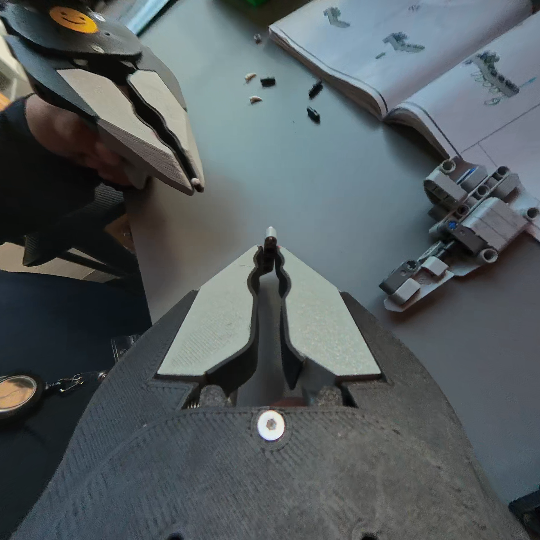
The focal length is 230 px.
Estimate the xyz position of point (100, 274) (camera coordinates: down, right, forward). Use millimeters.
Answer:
(19, -746, 997)

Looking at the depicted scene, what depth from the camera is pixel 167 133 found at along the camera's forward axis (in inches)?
6.00

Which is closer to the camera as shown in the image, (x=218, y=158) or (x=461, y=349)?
(x=461, y=349)

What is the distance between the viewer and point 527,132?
0.14 metres

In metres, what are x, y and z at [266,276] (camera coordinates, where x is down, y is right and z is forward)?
(0.005, -0.002, 0.168)

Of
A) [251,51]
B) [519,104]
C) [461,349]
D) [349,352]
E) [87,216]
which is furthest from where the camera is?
[87,216]

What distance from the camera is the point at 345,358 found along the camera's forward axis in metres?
0.07

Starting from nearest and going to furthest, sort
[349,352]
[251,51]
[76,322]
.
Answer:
[349,352], [76,322], [251,51]

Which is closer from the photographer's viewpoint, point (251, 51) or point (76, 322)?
point (76, 322)

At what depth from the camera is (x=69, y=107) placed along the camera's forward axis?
0.436 feet

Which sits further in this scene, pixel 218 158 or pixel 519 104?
pixel 218 158

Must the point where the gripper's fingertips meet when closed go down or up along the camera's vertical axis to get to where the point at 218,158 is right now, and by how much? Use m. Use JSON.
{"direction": "up", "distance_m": 0.097}

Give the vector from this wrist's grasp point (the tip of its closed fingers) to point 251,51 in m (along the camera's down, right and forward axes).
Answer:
(-0.244, -0.022, 0.115)

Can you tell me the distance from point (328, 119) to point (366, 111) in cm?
3.1

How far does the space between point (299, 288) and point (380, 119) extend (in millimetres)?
172

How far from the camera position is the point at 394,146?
0.17 m

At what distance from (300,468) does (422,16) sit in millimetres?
322

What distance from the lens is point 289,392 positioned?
13.8 centimetres

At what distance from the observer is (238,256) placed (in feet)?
0.59

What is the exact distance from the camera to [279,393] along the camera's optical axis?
13.9 centimetres

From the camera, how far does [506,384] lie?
11.1 cm

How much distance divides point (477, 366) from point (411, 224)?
87mm

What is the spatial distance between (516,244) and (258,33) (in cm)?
34.6

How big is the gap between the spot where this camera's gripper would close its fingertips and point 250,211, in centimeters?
5.5

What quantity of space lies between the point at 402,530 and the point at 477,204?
0.519 ft

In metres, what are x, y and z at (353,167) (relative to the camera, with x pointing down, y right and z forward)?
(-0.080, 0.065, 0.176)

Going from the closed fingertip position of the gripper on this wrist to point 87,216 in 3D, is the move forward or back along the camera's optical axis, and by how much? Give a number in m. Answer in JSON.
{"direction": "forward", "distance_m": 0.152}
